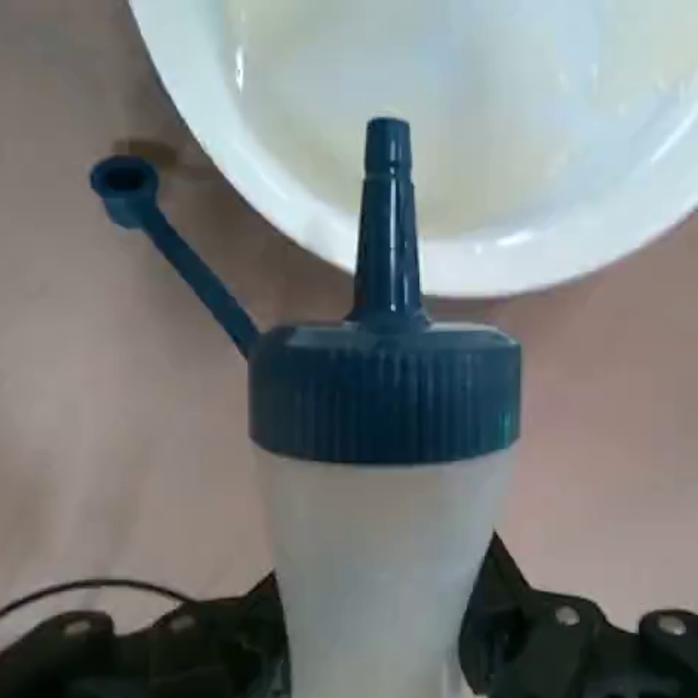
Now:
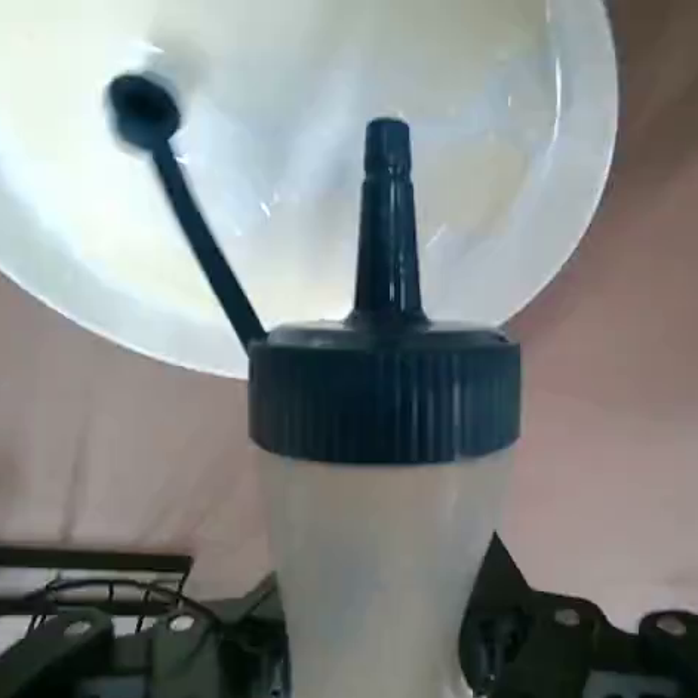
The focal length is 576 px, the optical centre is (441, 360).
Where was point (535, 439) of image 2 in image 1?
[660, 421]
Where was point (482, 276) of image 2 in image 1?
[679, 144]
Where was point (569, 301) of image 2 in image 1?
out of view
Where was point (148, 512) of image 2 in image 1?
[195, 581]
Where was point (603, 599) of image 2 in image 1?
hidden
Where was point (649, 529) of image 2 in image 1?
out of view
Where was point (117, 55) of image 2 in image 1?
out of view
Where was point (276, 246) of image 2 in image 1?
[457, 114]
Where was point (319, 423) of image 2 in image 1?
on the gripper
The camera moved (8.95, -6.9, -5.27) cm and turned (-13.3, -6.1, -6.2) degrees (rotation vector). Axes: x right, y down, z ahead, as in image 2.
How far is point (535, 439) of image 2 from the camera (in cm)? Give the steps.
Same point in image 1: (660, 421)
Lens distortion: small
With the camera's turn undone = (660, 421) rotated by (13.3, 6.1, 6.2) degrees = (732, 314)
Parallax in x = 732 − 535 = 197 px
Pixels from centre = 732 − 441 = 291 px
Depth = (focal length × move right − pixels from centre × move ahead) / parallax = (576 × 8.95 − 291 × (-5.27)) / 197 = (5155.2 − (-1533.57)) / 197 = 6688.77 / 197 = 34.0 cm
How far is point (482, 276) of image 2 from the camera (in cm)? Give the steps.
Same point in image 1: (679, 144)
Lens distortion: small
With the camera's turn undone = (679, 144) rotated by (13.3, 6.1, 6.2) degrees = (825, -8)
Parallax in x = 825 − 482 = 343 px
Pixels from centre = 825 − 441 = 384 px
Depth = (focal length × move right − pixels from centre × move ahead) / parallax = (576 × 8.95 − 384 × (-5.27)) / 343 = (5155.2 − (-2023.68)) / 343 = 7178.88 / 343 = 20.9 cm
